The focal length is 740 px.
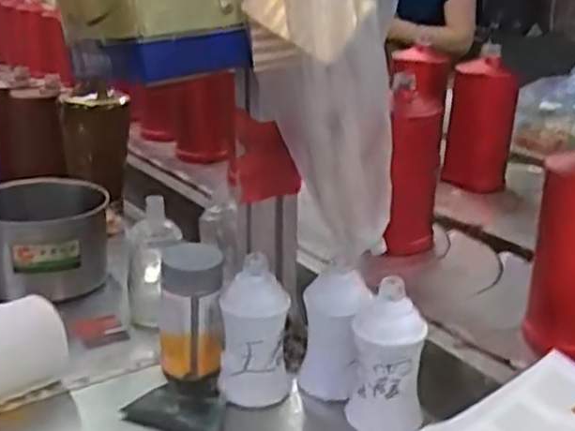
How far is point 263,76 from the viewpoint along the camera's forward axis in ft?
1.817

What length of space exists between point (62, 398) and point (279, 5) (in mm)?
362

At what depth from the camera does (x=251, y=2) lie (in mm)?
516

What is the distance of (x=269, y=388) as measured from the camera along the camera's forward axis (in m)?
0.601

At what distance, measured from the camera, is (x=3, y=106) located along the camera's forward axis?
3.473ft

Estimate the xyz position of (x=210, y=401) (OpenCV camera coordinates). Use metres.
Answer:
(-0.061, 0.148, 0.590)

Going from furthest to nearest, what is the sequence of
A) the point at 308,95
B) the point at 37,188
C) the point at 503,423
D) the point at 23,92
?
1. the point at 23,92
2. the point at 37,188
3. the point at 308,95
4. the point at 503,423

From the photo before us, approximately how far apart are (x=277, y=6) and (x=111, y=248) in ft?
1.611

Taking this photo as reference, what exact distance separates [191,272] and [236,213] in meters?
0.141

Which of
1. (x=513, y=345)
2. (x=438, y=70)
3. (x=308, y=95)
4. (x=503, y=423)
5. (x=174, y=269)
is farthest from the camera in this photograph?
(x=438, y=70)

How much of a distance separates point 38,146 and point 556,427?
2.883 ft

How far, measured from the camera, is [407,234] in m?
0.798

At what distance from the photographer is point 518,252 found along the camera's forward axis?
812mm

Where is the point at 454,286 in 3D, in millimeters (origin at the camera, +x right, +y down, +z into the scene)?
(174, 74, 772)

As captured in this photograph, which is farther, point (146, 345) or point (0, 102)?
point (0, 102)

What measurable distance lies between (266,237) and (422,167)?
9.60 inches

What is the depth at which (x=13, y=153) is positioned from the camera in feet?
3.773

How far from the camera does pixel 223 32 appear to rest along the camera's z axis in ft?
1.716

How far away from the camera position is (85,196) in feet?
2.668

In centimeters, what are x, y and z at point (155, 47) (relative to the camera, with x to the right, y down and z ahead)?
(-9.1, -11.5, 50.8)

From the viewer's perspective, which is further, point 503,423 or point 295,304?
point 295,304

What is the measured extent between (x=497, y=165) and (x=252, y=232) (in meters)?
0.529

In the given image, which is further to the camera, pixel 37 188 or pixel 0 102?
pixel 0 102
